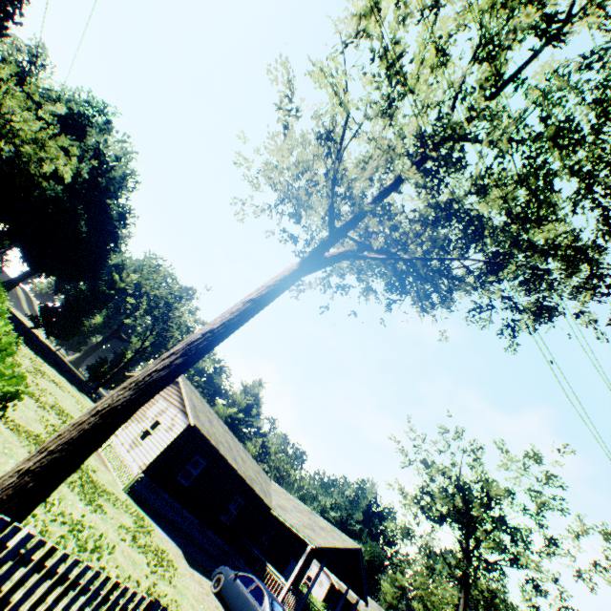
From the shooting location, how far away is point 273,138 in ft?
24.5

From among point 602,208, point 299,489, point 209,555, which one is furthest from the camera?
point 299,489

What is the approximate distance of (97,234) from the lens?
55.3 m

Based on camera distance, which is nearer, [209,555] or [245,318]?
[245,318]

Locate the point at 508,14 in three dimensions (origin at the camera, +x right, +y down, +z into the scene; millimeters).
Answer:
(5639, -8081, 8492)

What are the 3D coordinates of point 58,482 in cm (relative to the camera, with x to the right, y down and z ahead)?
(-417, 299, 516)

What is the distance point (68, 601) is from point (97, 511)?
8.70 metres

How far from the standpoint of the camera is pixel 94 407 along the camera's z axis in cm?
570

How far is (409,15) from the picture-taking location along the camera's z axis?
6.19 meters

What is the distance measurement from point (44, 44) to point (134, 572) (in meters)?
88.0

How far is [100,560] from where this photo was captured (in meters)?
8.00

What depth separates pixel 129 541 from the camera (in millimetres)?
10680

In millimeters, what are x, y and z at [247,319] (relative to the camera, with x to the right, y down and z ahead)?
(-1451, 348, 7676)

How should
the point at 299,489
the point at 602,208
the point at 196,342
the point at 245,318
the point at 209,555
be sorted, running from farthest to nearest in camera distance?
the point at 299,489 > the point at 209,555 > the point at 602,208 > the point at 245,318 > the point at 196,342

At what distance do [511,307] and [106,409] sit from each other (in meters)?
13.7

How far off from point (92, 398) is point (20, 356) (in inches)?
996

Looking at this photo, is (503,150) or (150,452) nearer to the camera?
(503,150)

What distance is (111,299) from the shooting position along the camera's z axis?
7519cm

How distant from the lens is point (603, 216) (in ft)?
31.9

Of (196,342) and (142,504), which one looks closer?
(196,342)

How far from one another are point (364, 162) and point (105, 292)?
8028 cm

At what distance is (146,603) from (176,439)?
47.9 feet

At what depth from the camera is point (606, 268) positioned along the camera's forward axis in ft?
26.7
